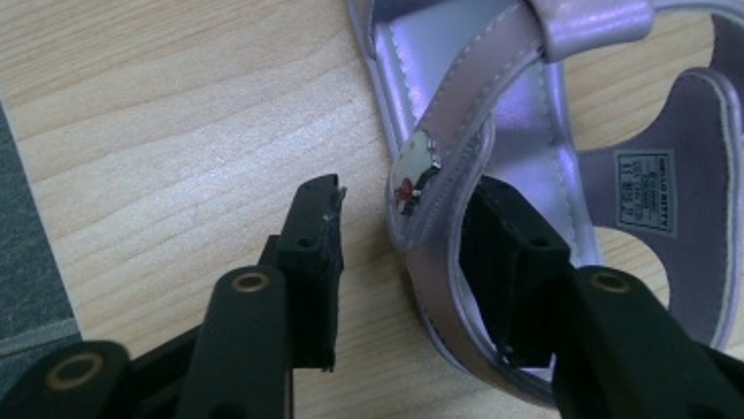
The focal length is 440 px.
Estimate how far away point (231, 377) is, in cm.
5.2
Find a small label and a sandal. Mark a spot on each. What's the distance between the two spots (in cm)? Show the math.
Small label: at (645, 181), depth ~ 8.9 cm
Sandal: at (474, 15), depth ~ 13.3 cm
Offset in the image plane ~ 5.6 cm
Depth offset = 13.3 - 8.9 = 4.4 cm
Distance = sqrt(offset in the image plane**2 + depth offset**2) = sqrt(5.6**2 + 4.4**2) = 7.1 cm
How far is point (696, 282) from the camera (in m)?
0.08
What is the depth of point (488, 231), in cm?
8.3
